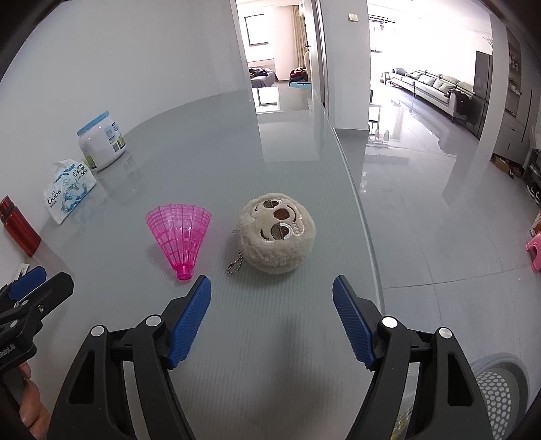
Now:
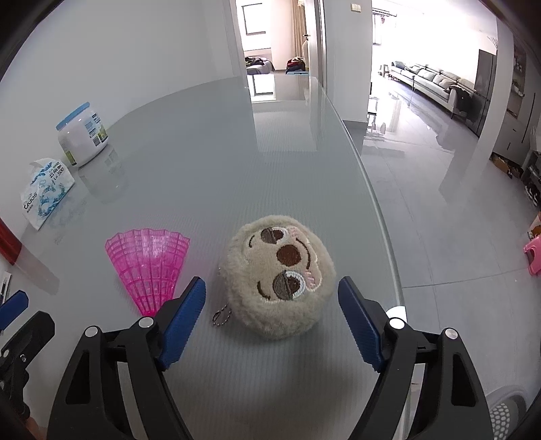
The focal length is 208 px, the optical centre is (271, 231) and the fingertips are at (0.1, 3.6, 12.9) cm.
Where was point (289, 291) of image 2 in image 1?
[281, 234]
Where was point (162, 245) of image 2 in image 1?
[191, 216]
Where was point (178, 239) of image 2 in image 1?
[203, 212]
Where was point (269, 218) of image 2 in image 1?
[269, 194]
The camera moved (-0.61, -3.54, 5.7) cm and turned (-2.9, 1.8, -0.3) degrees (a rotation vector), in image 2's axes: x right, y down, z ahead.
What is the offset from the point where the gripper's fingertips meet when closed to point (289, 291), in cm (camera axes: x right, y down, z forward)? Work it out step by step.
Match in image 1: (281, 234)
Lens distortion: small
Without the rotation = (281, 234) rotated by (2.9, -1.8, 0.3) degrees = (274, 224)
Disparity in y = 224 - 291 = -67 px
Pixels from centre = 224 - 231 = -7 px
Depth = (focal length * move down - pixels from centre * move ahead) / disparity = (208 * (-3.54) - (-7) * 5.7) / (-67) = (-736.32 - (-39.9)) / (-67) = -696.42 / (-67) = 10.4 cm
Right of the camera = (x - centre x) * depth / focal length = (289 - 271) * 10.4 / 208 = 0.9 cm
Down from the camera = (y - centre y) * depth / focal length = (291 - 231) * 10.4 / 208 = 3.0 cm
From the fingertips = (right, down, depth) - fingertips = (0.9, 3.0, 10.4) - (0.1, 3.6, 12.9) = (0.8, -0.6, -2.5) cm
Between the fingers? maybe
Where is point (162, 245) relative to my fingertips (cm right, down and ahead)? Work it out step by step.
Match in image 1: (191, 216)
Lens distortion: too large to triangulate
Depth by eye ≈ 13.5 cm
Right of the camera ≈ -7.8 cm
Down from the camera ≈ 1.0 cm
From the fingertips = (right, down, depth) - fingertips = (-7.8, 1.0, 13.5) - (0.1, 3.6, 12.9) = (-7.9, -2.6, 0.6) cm
Between the fingers? no
